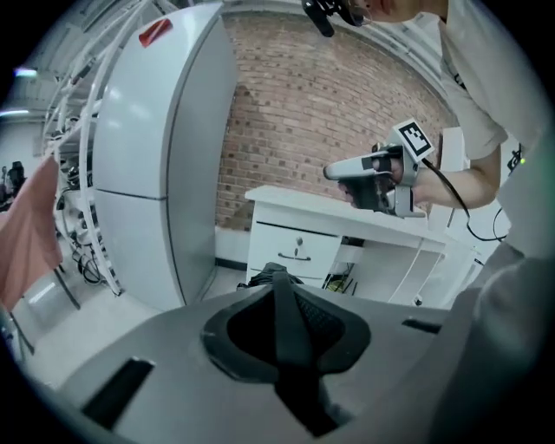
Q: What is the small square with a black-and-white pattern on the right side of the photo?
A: It is a printed visual marker, like the ones cameras use for tracking.
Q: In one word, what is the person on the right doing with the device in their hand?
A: Holding
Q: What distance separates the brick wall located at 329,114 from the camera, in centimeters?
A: around 75.9 centimeters
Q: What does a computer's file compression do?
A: It encodes data in a more compact form so that files take up less storage space.
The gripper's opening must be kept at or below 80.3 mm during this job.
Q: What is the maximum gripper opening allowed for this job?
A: 80.3 mm
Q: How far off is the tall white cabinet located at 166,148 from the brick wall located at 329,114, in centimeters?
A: around 102.0 centimeters
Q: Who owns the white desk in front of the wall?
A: The photo doesn't show who owns the desk, so I can't tell.
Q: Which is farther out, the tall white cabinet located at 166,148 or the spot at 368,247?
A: the spot at 368,247
